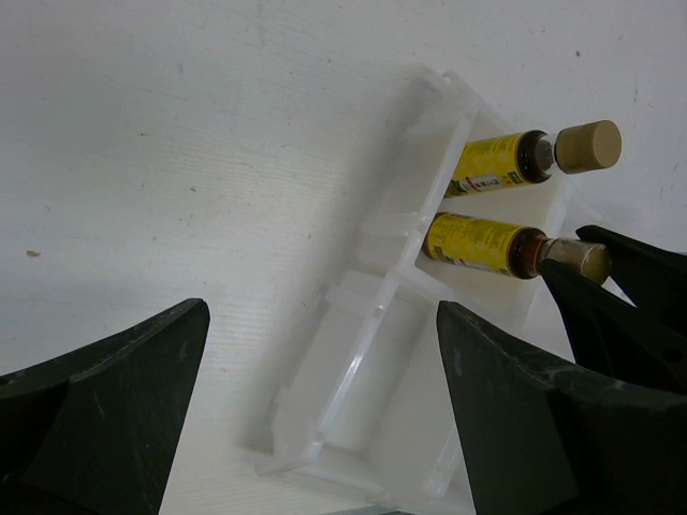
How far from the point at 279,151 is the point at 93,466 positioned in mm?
268

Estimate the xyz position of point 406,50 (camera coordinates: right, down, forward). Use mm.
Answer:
(60, -179, 356)

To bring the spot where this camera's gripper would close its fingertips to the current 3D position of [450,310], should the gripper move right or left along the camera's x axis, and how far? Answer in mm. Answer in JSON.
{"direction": "right", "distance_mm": 42}

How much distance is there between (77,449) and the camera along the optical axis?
0.077 metres

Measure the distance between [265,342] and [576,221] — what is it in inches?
13.52

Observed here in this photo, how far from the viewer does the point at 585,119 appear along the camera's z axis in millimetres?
461

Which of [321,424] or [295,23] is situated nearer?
[321,424]

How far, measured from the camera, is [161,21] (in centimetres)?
27.6

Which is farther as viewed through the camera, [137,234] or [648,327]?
[137,234]

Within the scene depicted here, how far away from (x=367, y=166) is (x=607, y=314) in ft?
0.677

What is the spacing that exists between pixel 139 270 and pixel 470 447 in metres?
0.248

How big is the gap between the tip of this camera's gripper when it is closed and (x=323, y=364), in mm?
169

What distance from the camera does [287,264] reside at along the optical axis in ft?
1.093

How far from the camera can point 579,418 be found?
0.203ft

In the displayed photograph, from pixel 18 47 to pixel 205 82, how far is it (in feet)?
0.350

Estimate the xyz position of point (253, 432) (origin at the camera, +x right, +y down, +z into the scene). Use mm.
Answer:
(-65, 138, 337)

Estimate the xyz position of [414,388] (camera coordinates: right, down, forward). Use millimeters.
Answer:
(70, 112, 371)

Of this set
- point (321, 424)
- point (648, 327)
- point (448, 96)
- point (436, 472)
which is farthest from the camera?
point (448, 96)

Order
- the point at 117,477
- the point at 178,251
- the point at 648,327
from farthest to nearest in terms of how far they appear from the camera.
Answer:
the point at 178,251 > the point at 648,327 > the point at 117,477

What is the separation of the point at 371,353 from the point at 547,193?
200 millimetres

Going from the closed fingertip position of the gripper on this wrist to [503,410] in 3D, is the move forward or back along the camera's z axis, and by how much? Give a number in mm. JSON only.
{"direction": "back", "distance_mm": 59}

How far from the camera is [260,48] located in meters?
0.305

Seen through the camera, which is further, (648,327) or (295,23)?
(295,23)

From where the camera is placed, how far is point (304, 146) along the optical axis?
328 millimetres

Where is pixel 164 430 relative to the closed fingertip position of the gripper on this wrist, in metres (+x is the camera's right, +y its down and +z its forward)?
(-0.042, 0.030, -0.034)

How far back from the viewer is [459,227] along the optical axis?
12.97 inches

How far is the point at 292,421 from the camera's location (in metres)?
0.301
